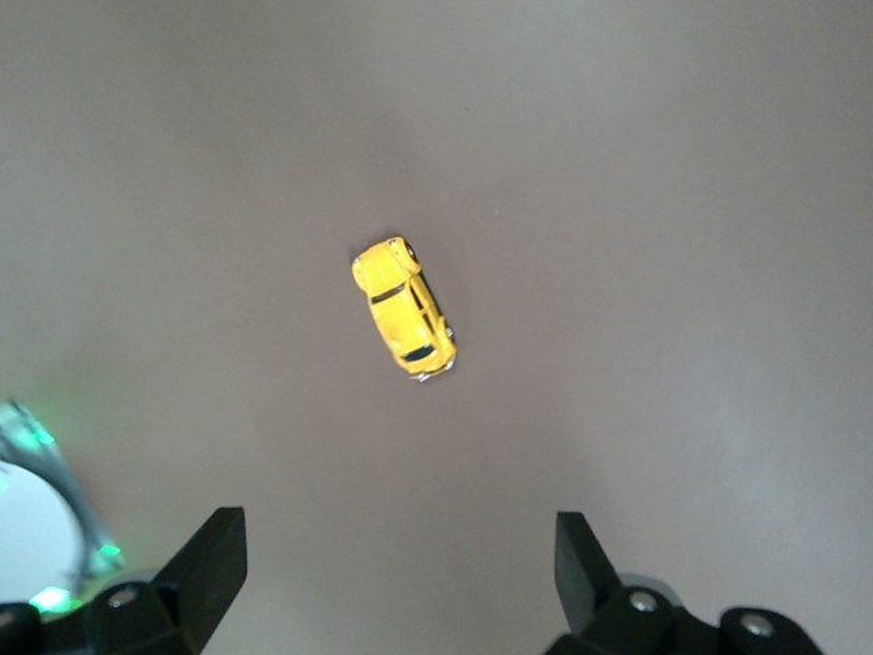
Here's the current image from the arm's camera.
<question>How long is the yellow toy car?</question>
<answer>110 millimeters.</answer>
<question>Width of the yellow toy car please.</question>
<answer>48 millimeters.</answer>
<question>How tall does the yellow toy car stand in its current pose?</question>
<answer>34 millimeters.</answer>
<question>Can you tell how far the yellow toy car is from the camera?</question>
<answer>385 millimeters.</answer>
